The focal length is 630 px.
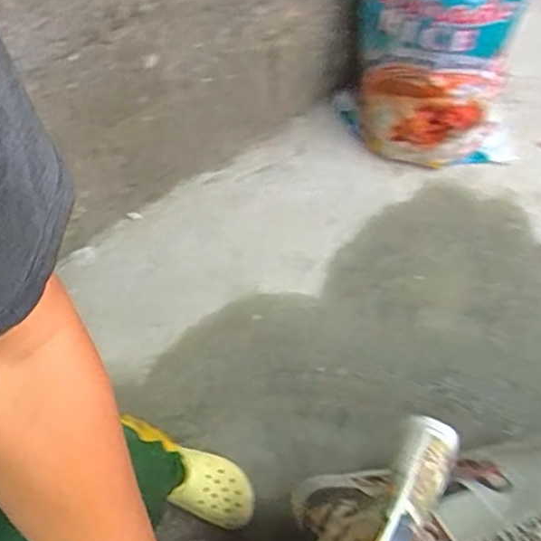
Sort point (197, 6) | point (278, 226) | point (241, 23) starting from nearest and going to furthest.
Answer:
point (197, 6) → point (241, 23) → point (278, 226)

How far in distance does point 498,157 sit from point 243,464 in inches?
36.74

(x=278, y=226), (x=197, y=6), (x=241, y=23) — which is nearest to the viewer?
(x=197, y=6)

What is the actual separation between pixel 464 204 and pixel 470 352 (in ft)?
1.18

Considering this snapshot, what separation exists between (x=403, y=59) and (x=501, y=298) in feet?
1.81

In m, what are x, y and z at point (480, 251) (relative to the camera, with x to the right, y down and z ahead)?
(0.470, -0.042, 1.474)

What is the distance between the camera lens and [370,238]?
1.49m

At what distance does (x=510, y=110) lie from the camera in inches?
62.42

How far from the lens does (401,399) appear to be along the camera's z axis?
1.33 meters

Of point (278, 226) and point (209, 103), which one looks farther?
point (278, 226)

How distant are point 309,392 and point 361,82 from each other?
0.70 m

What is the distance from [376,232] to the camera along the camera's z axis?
1.50 metres

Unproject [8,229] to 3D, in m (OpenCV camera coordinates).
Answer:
(-0.118, -0.019, 0.274)

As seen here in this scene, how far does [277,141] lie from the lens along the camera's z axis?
1568mm

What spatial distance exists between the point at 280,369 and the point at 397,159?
1.879 ft

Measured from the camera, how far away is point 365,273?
1460mm

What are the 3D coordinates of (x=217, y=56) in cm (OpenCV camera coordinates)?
(-10.7, -42.8, 125.5)

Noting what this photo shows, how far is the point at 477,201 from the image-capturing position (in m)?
1.53

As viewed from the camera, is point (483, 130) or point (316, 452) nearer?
point (316, 452)

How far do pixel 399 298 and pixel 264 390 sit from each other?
1.192ft

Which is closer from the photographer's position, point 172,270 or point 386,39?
point 386,39

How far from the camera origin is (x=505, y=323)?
4.578ft

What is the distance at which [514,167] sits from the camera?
155.1 centimetres
